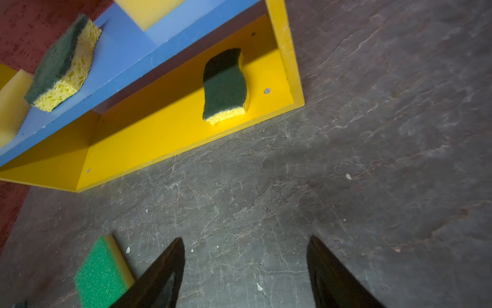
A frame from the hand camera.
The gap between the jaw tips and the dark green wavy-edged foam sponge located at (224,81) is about 21.7 cm.
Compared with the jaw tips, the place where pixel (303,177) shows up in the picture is higher.
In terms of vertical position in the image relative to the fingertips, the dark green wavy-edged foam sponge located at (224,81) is further up.
